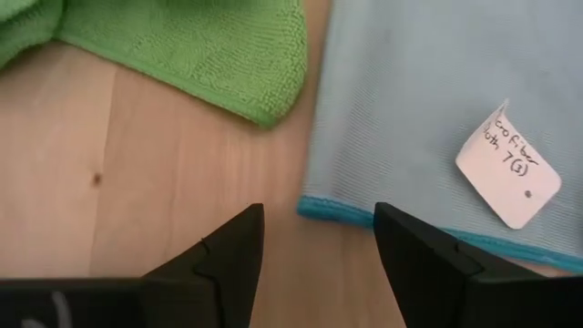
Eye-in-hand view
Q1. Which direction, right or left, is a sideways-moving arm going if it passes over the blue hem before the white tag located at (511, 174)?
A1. Right.

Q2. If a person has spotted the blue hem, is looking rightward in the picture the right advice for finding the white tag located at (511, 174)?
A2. Yes.

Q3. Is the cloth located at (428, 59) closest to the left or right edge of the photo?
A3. Right.

